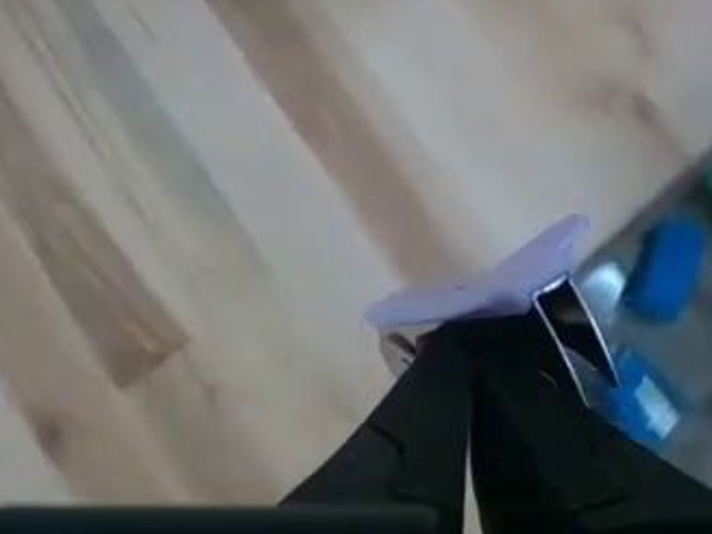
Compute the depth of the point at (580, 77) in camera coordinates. 302 millimetres
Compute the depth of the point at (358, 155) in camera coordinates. 316 millimetres
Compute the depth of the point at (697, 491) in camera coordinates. 61 millimetres
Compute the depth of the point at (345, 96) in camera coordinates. 319 millimetres
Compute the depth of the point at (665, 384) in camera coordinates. 276 millimetres
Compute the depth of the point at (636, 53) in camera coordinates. 299 millimetres
